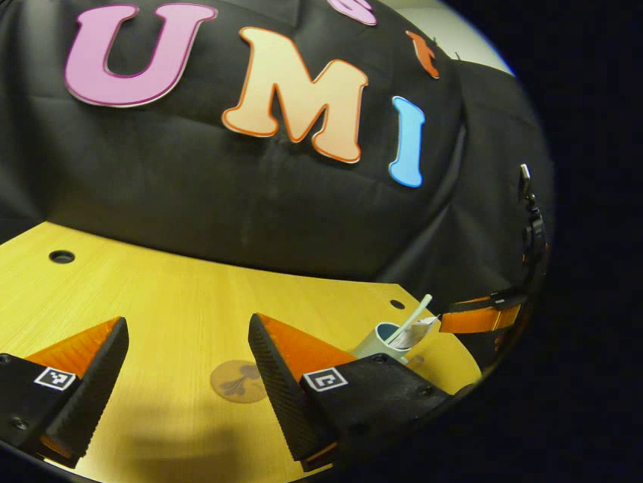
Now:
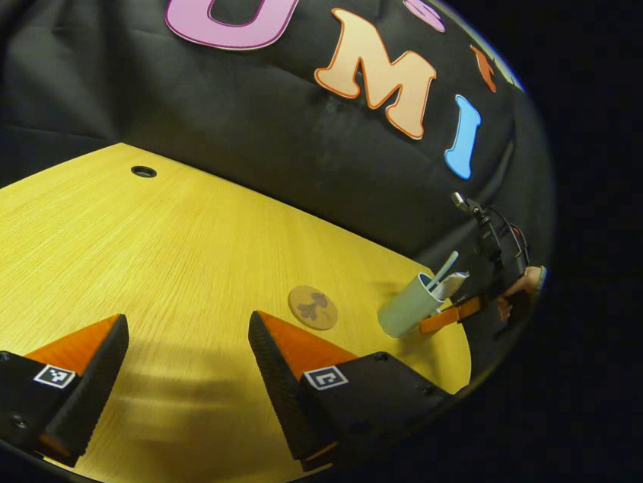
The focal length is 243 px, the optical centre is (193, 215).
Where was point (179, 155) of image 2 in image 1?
[101, 230]
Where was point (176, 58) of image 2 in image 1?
[77, 124]
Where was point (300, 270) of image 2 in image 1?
[231, 342]
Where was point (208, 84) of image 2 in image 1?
[112, 150]
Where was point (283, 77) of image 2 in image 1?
[190, 127]
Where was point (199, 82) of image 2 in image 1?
[104, 150]
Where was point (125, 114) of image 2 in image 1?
[44, 190]
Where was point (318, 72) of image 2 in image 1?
[226, 115]
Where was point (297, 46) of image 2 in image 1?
[202, 86]
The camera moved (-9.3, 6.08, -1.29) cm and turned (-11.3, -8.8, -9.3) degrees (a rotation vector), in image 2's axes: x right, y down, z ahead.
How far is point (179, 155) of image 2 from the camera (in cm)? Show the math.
Match in image 1: (101, 230)
Lens distortion: too large to triangulate
Estimated depth ≈ 54.9 cm
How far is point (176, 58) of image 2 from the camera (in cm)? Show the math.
Match in image 1: (77, 124)
Lens distortion: too large to triangulate
Estimated depth ≈ 42.6 cm
